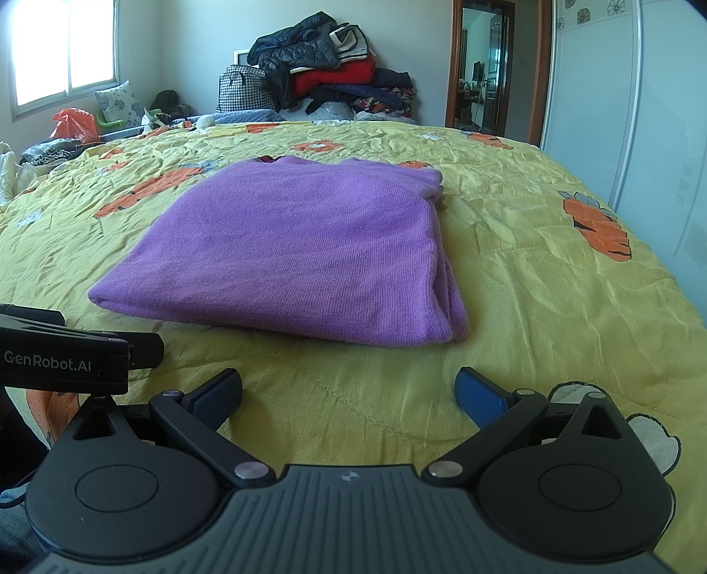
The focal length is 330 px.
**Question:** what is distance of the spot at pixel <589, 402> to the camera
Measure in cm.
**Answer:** It's roughly 7.4 centimetres from the lens.

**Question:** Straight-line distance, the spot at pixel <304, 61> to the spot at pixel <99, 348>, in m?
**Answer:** Approximately 2.229 metres.

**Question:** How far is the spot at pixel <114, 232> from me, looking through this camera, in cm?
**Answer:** It's roughly 28.3 centimetres from the lens.

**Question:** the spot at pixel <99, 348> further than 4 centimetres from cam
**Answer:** Yep

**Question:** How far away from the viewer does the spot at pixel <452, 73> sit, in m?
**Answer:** The spot at pixel <452, 73> sits about 2.007 metres away.

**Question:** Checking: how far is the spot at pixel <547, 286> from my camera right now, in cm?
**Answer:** Close to 20.0 centimetres.

